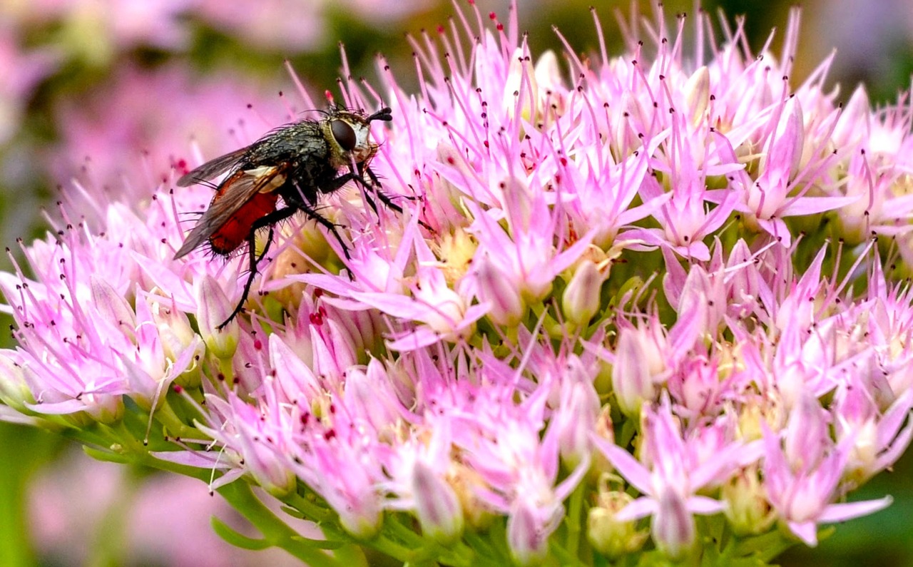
Question: depth from camera for the flower bud at column 635, row 370
Tell me briefly.
Answer: Approximately 3in.

Question: What's the depth to the fly at column 286, row 178? Answer in a sentence.
Answer: It's about 3in away.

Question: Depth to the surface at column 3, row 130, please. Tell me briefly.
Answer: Depth: 4in.

Question: Where along the depth axis is the surface at column 854, row 203, counting from the camera? Tell me briefly.
Answer: 3in, roughly.

Question: Camera-to-surface at column 676, row 104 range? Tell me briefly.
Answer: Somewhere near 3in.

Question: how far away is the surface at column 676, row 104 from the surface at column 3, row 130
Tell me briefly.
Answer: approx 2in

Question: Find the distance between the surface at column 854, row 203 and the fly at column 286, row 178. Tell me briefly.
Answer: Approximately 1in.

Question: How much distance separates the camera from the surface at column 675, row 110? Tell me briefly.
Answer: About 3in.

